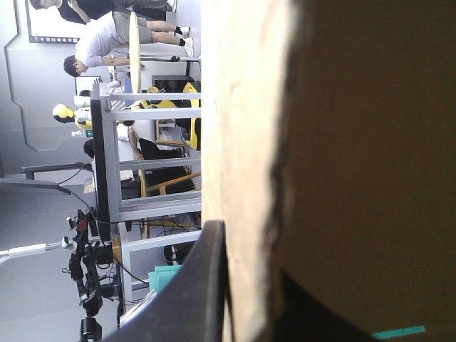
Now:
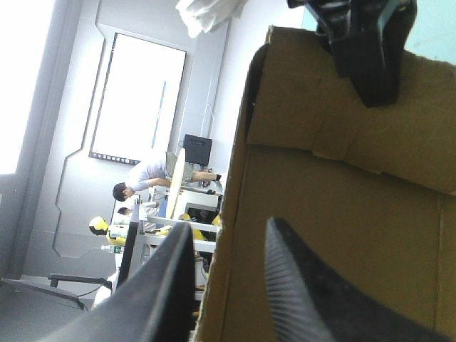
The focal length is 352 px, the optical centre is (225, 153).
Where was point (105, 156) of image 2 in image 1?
[48, 38]
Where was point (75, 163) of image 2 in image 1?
[18, 52]
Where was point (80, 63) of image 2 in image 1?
out of view
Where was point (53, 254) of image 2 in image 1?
[29, 150]
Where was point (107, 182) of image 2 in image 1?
[59, 67]
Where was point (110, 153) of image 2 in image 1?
[53, 34]
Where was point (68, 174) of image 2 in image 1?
[13, 66]
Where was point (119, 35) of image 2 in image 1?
out of view
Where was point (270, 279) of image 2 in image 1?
on the gripper
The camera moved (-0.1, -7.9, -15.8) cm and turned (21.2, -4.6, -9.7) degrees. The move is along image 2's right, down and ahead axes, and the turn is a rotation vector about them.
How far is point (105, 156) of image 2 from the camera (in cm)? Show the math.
In image 1: (48, 38)
Lens distortion: small
Without the rotation = (48, 38) rotated by (-21.2, 4.6, 9.7) degrees = (101, 150)
Disparity in y = 150 − 156 = -6 px, too small to triangulate
Depth by eye ≈ 596.8 cm
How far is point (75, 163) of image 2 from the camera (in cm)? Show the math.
In image 1: (18, 52)
Lens distortion: small
Without the rotation = (18, 52) rotated by (-21.2, 4.6, 9.7) degrees = (71, 158)
Disparity in y = 158 − 163 = -5 px, too small to triangulate
Depth by eye ≈ 587.1 cm
